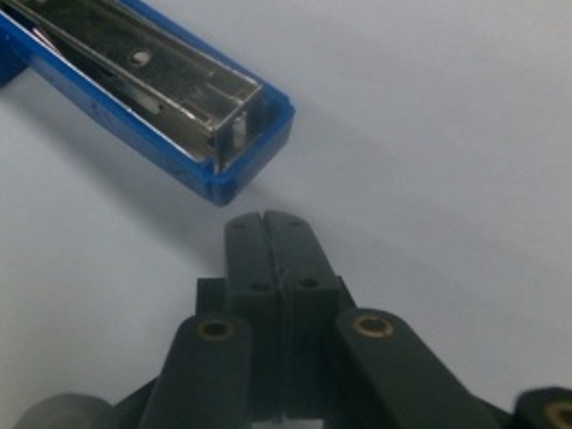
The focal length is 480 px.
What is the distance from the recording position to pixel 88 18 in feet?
0.325

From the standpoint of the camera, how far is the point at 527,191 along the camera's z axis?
0.430ft

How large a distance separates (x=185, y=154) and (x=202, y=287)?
1.08 inches

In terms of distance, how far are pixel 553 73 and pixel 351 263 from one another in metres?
0.083

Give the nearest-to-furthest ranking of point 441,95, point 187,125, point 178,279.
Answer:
point 187,125 < point 178,279 < point 441,95

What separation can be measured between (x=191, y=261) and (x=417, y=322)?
55 mm

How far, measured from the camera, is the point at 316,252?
8.5 centimetres

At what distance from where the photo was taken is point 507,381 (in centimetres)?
11.2

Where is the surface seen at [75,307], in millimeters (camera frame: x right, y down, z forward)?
(-50, 22, 107)

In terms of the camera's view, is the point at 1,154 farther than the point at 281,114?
Yes

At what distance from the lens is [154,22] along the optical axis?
0.329 feet

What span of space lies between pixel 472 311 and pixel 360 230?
0.103ft

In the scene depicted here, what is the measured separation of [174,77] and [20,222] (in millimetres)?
57

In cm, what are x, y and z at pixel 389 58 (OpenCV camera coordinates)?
(2.9, -4.5, 14.4)

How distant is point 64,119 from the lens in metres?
0.126

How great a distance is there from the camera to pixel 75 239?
11.3 centimetres

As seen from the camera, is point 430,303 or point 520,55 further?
point 520,55

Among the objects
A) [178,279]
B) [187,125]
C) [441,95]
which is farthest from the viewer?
[441,95]

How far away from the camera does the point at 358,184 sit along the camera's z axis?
12.7cm

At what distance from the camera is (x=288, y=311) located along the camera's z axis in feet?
0.248

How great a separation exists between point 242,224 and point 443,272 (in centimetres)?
5.4

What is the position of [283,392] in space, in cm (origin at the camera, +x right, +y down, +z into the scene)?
(-0.1, 2.9, 7.8)

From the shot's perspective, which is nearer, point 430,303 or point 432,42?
point 430,303
